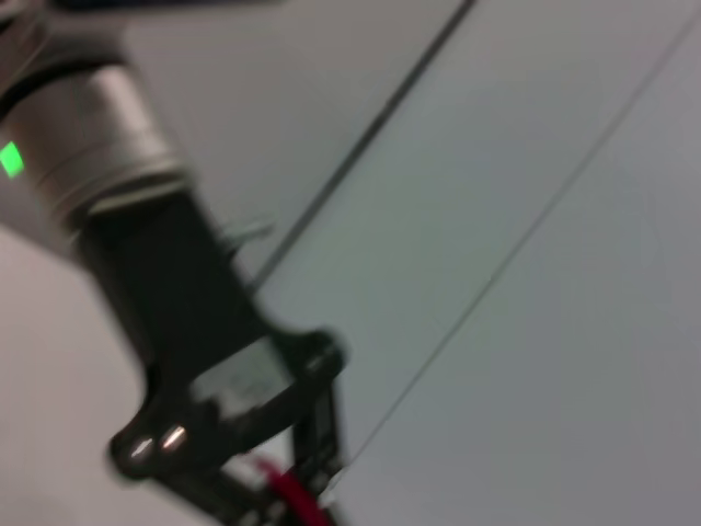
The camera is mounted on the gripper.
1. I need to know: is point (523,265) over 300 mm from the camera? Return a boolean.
True
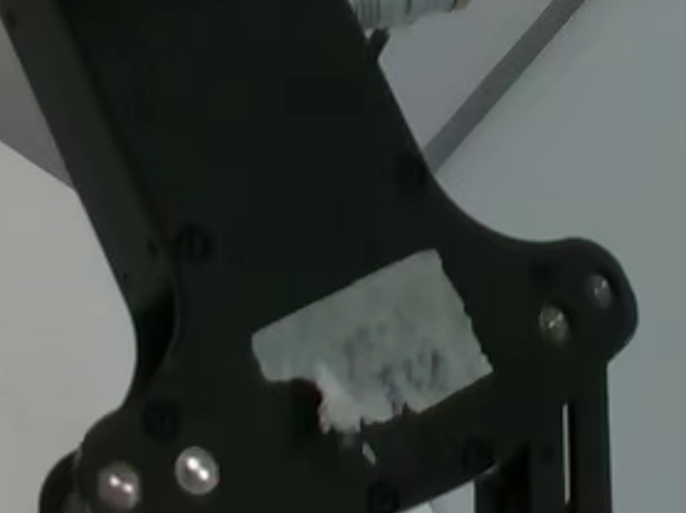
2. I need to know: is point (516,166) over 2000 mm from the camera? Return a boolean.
False
